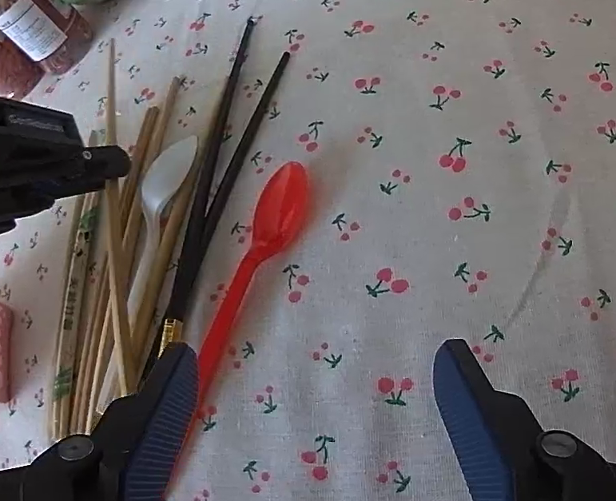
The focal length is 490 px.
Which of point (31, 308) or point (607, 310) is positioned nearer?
point (607, 310)

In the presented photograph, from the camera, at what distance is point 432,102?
0.226 m

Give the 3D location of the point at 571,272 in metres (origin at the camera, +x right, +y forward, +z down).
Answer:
(0.103, 0.173, 0.009)

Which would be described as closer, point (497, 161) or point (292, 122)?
point (497, 161)

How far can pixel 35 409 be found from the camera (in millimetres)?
248

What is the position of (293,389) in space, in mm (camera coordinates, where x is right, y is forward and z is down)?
(-6, 200, 58)

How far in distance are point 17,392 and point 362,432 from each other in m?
0.215

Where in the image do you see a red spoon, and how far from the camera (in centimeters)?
(272, 223), 22.5 centimeters

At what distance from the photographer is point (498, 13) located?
231mm

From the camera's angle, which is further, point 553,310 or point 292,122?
point 292,122

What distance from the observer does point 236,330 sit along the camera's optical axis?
219mm

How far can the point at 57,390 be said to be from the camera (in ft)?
0.774

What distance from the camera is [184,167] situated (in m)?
0.256

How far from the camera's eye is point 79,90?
34.2 cm

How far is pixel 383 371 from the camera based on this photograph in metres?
0.189

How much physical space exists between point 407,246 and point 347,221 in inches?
1.20

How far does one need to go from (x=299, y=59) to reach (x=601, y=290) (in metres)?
0.202

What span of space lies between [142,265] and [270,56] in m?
0.143
